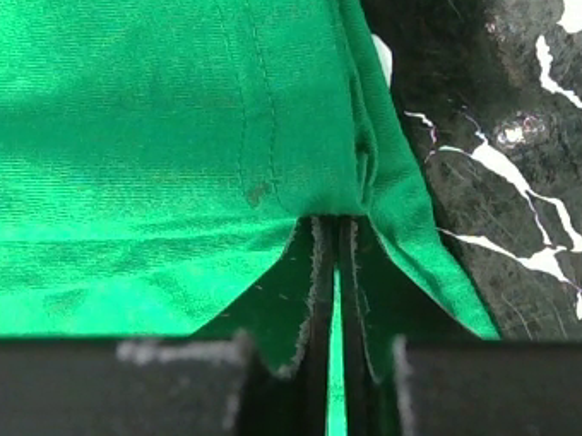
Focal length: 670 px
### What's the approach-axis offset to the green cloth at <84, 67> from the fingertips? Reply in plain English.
Looking down the gripper's axis, the fingertips are behind the green cloth by 1.8 centimetres.

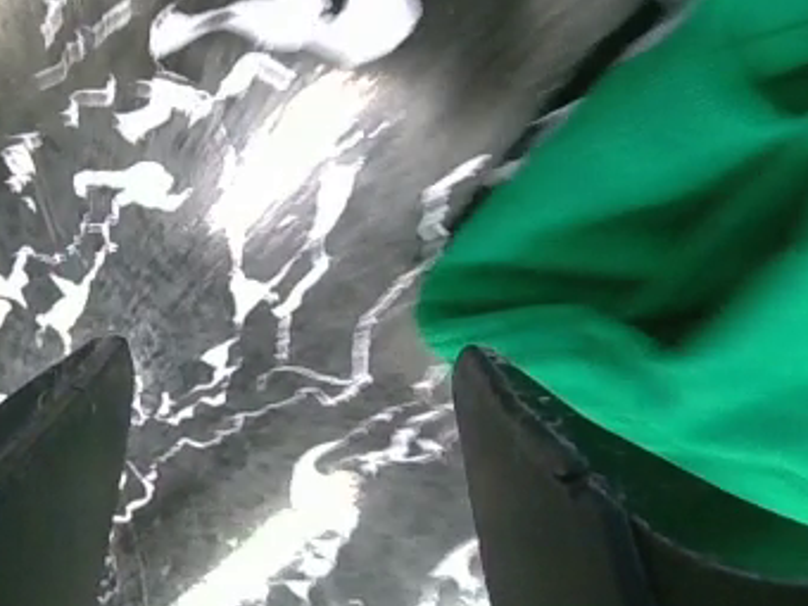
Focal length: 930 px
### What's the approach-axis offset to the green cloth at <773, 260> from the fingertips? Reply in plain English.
Looking down the gripper's axis, the fingertips are behind the green cloth by 2.9 centimetres.

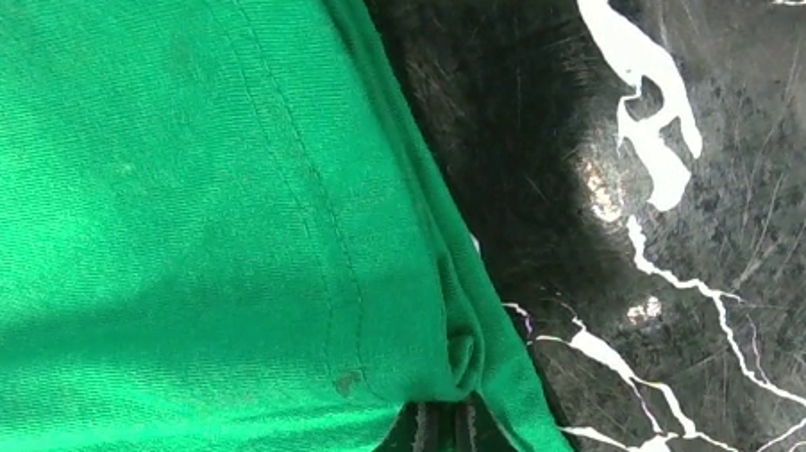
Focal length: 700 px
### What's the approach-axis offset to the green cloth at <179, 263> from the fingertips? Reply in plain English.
Looking down the gripper's axis, the fingertips are behind the green cloth at <179, 263> by 1.6 centimetres.

